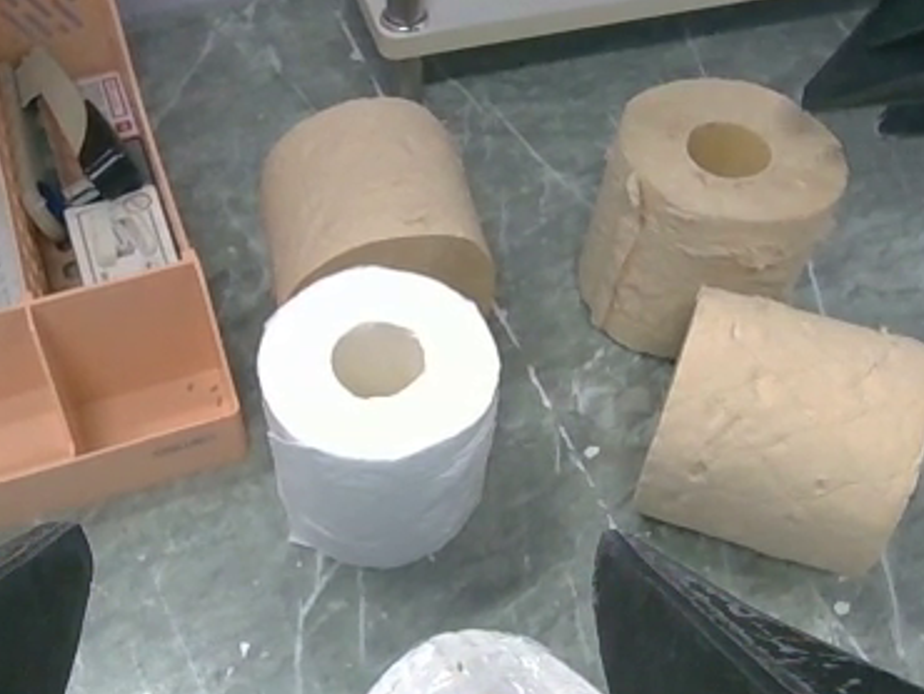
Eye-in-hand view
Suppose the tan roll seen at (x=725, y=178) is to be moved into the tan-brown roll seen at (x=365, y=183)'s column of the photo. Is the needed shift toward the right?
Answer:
no
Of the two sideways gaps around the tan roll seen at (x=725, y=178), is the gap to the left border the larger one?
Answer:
yes
